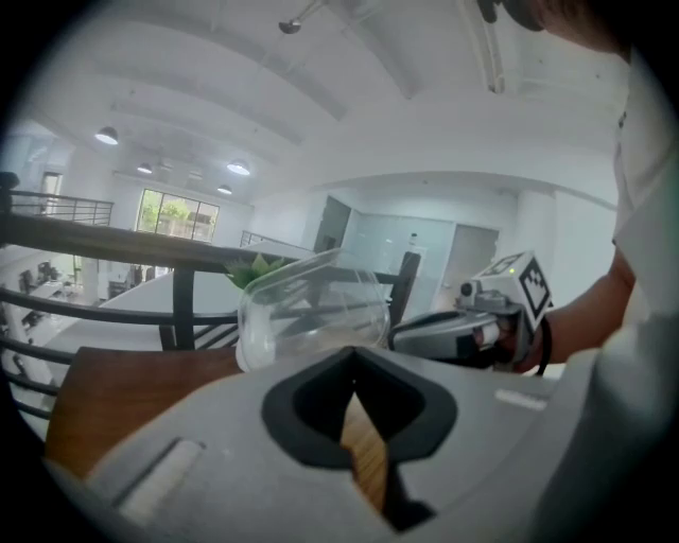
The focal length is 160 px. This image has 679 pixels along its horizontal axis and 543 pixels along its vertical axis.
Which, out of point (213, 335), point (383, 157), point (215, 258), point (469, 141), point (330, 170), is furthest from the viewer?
point (330, 170)

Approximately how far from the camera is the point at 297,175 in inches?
133.56

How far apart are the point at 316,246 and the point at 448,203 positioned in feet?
10.665

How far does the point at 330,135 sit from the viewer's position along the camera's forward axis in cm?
276.0

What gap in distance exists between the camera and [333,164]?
8.428 ft

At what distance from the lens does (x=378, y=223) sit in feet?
13.746

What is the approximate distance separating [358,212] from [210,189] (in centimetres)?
554.9

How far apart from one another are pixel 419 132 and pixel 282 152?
4.068m

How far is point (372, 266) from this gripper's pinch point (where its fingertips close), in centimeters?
414.2

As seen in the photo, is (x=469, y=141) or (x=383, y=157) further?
(x=383, y=157)

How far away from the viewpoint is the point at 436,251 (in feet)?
10.689

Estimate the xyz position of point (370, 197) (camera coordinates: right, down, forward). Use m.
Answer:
(0.693, -2.059, 4.361)

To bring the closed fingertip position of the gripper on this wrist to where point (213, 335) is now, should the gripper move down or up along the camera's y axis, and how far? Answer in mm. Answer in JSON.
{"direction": "down", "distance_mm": 771}

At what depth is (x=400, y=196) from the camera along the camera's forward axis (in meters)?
3.797

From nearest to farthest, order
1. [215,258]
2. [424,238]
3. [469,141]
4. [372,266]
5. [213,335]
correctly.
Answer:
[215,258] < [469,141] < [213,335] < [424,238] < [372,266]

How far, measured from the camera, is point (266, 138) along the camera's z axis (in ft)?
10.864

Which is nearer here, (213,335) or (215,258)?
(215,258)

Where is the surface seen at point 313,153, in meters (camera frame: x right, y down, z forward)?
(-0.740, -2.591, 3.079)

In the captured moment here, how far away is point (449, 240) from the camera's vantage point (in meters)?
3.096

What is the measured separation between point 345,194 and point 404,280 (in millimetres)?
3298

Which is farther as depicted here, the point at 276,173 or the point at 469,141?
the point at 276,173

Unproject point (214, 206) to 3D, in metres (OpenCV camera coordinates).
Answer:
(-5.401, -2.583, 5.224)

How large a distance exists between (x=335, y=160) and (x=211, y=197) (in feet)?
19.347

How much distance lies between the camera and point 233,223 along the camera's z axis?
5822mm

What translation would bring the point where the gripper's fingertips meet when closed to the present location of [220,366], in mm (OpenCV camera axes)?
(-358, 216, 224)

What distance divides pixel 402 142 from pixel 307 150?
263.0 centimetres

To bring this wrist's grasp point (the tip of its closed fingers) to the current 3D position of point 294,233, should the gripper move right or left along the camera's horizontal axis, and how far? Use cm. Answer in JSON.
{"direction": "left", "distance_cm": 127.4}
